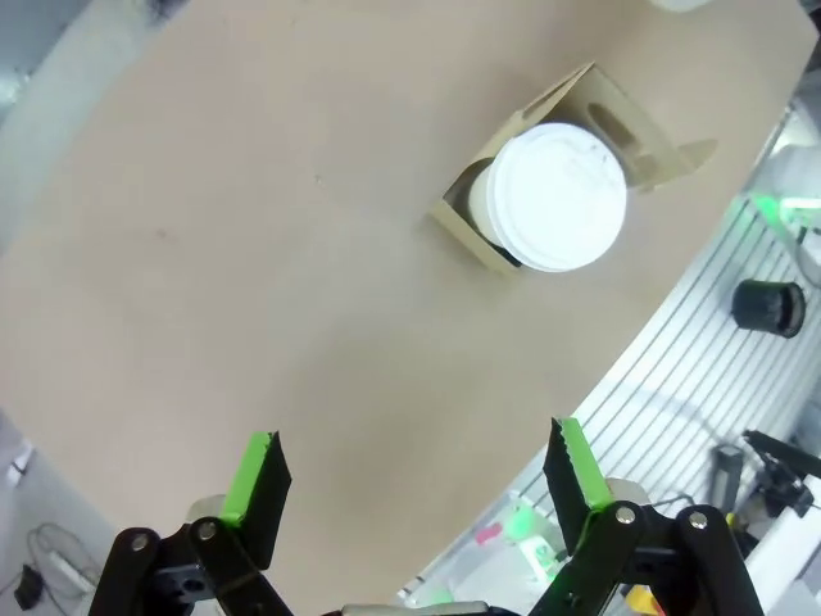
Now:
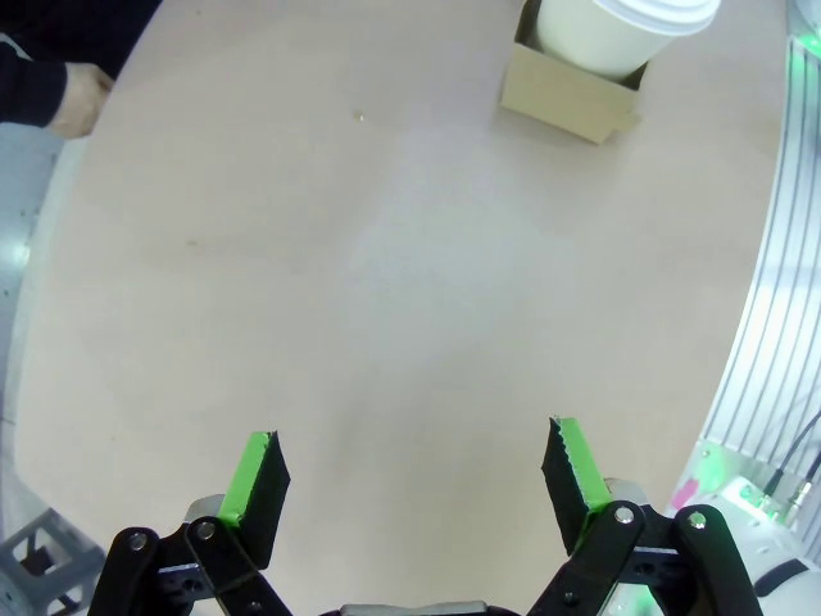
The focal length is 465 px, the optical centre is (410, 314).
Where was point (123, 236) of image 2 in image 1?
[107, 205]
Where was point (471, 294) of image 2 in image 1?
[353, 349]
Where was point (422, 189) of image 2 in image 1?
[345, 259]
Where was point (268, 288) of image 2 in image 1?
[209, 292]
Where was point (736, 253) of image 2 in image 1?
[574, 383]
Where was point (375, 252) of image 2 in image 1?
[294, 294]
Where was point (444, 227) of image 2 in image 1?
[350, 294]
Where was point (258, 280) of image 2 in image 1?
[203, 284]
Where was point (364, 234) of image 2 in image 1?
[291, 278]
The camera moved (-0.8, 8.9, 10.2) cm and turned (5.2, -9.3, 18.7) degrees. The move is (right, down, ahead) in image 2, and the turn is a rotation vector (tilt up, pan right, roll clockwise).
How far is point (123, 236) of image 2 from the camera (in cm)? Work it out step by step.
Same point in image 1: (107, 205)
Lens distortion: too large to triangulate
Estimated depth ≈ 34.8 cm
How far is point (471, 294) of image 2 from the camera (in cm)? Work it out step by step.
Same point in image 1: (353, 349)
Lens distortion: small
Corrected for the turn = (353, 349) rotated by (-5.2, 9.3, -18.7) degrees = (448, 395)
Shift in y = 395 - 294 = 101 px
Pixels from centre = 395 - 314 = 81 px
Depth = (focal length · move down - pixels from centre · move ahead) / shift = (465 · 8.9 - 81 · 10.2) / 101 = (4138.5 - 826.2) / 101 = 3312.3 / 101 = 32.8 cm
